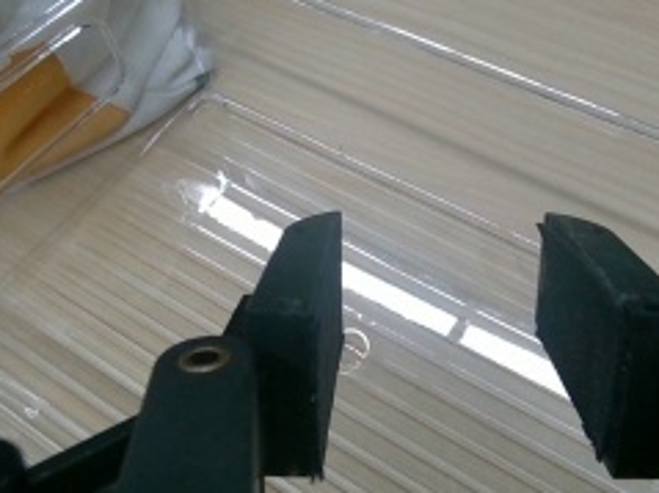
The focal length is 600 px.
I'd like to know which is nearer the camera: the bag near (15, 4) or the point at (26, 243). bag near (15, 4)
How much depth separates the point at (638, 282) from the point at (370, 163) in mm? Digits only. 184
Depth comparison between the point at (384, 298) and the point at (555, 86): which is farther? point at (555, 86)
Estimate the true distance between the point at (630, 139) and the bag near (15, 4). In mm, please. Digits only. 243
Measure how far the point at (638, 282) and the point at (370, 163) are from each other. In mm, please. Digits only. 190
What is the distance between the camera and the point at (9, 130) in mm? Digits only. 237
